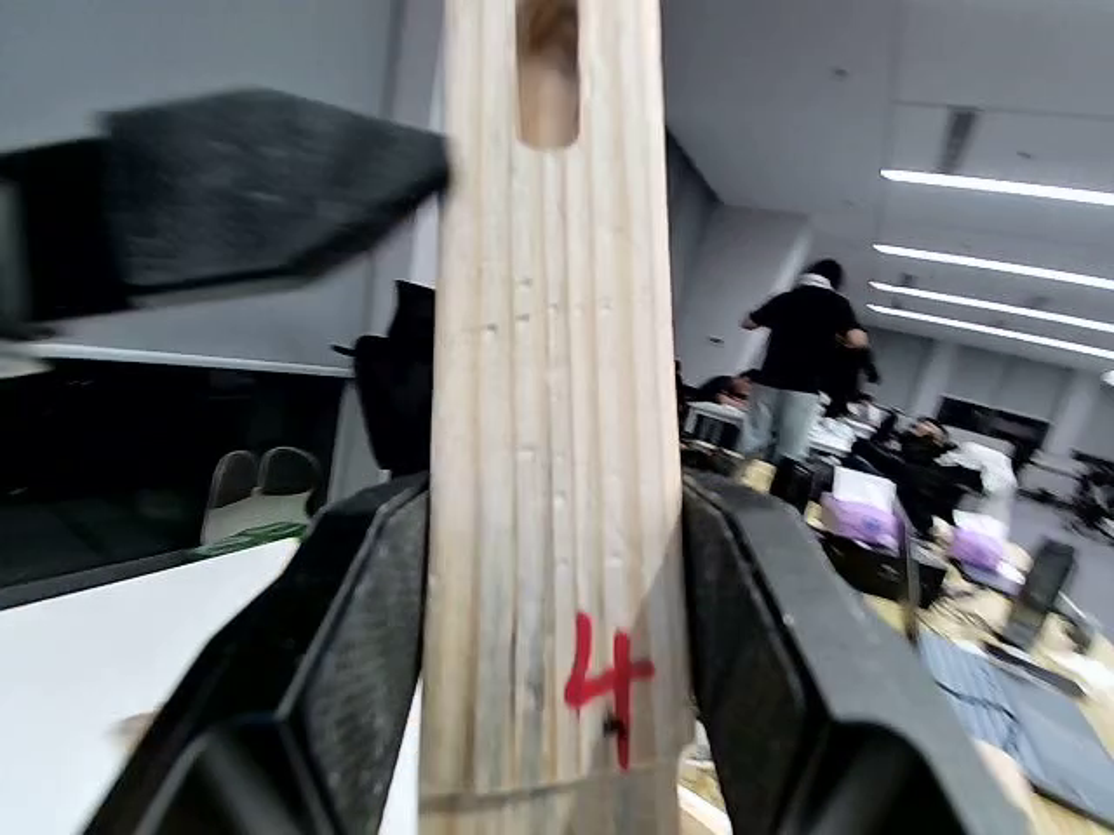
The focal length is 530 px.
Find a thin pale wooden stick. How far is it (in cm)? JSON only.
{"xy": [554, 538], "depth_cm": 8.0}
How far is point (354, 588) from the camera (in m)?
0.060
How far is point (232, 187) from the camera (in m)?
0.079
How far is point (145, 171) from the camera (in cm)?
7.8
